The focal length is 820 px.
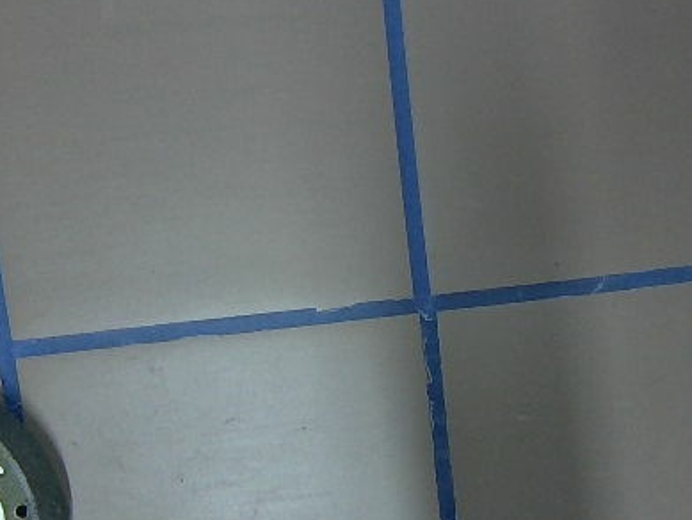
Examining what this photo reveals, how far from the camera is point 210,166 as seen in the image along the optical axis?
47.8 centimetres

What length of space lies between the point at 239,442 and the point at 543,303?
0.195m

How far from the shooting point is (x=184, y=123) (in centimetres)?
47.7

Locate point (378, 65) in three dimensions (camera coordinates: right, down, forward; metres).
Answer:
(0.018, -0.111, 0.471)

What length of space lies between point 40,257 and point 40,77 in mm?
100

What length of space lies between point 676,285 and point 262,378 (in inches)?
9.82

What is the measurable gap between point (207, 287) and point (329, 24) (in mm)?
165

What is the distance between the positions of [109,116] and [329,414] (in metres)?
0.209

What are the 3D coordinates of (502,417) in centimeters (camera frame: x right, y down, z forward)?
(9.2, 9.3, 48.0)

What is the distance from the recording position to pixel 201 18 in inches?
18.63

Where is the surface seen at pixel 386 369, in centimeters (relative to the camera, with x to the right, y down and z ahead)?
(2.4, 6.4, 48.1)

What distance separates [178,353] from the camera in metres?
0.484

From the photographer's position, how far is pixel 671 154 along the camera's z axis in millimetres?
468

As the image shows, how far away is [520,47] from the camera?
468mm

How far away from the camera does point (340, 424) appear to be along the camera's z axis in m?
0.483

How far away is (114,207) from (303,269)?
0.111 meters

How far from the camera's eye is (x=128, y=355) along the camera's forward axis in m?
0.485

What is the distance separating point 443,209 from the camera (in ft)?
1.556
